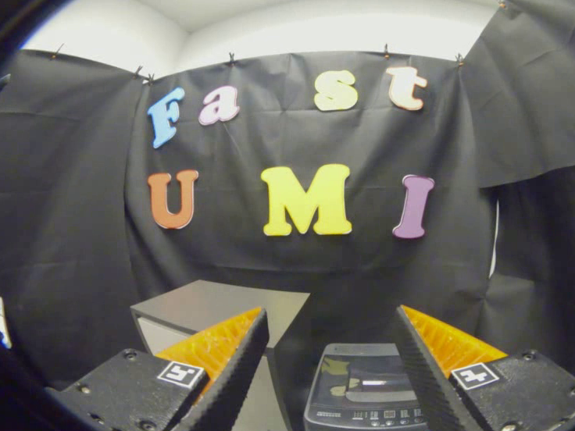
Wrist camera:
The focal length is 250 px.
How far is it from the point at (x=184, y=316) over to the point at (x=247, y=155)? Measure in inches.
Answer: Around 30.1 in.
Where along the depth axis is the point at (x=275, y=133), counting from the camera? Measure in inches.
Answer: Around 39.5 in.
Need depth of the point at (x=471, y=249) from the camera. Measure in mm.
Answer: Around 794 mm.
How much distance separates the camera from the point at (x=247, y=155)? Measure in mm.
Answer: Around 1033 mm.
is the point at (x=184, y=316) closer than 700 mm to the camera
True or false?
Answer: True.
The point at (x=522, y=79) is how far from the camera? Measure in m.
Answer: Around 0.400 m.
